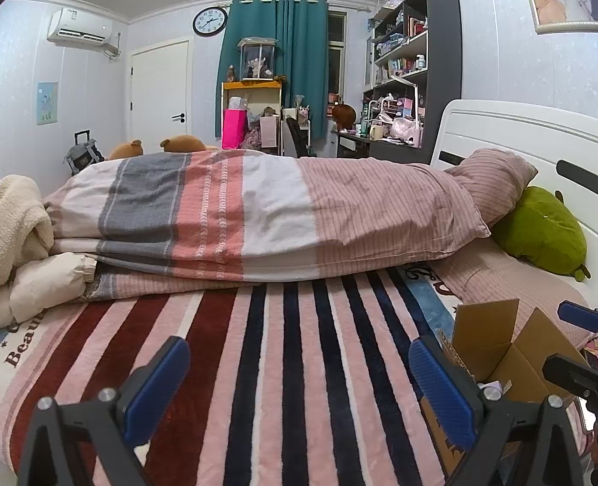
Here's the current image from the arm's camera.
What depth does the camera see the spot at pixel x=407, y=56 at?
a) 9 feet
b) 3 feet
c) 5 feet
c)

What depth does the camera see the spot at pixel x=341, y=72 at?
a) 8 feet
b) 14 feet
a)

What depth does the camera see the spot at pixel x=287, y=121 at?
a) 13 feet
b) 3 feet
c) 6 feet
c)

